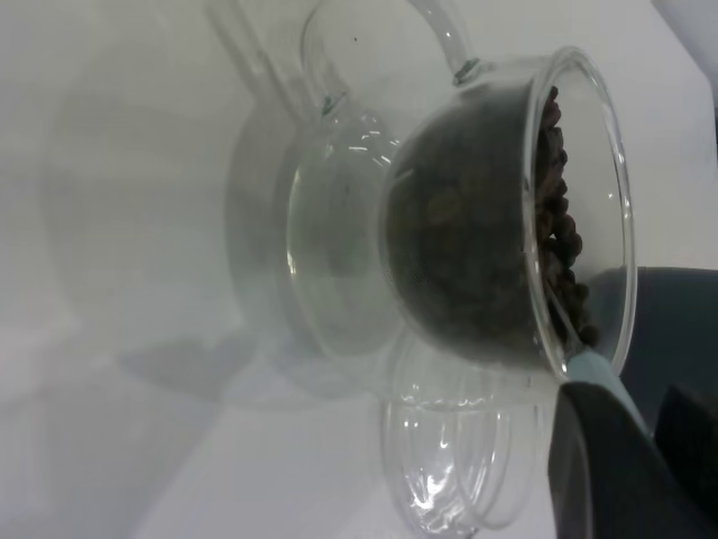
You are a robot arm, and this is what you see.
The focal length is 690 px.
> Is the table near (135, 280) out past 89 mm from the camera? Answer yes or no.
Yes.
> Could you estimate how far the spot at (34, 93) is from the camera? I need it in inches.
About 5.7 in.
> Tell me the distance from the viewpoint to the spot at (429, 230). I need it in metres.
Maybe 0.172 m.
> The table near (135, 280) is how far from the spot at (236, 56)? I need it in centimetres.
Somewhere around 7.2 cm.
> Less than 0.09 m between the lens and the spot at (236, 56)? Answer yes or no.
No.
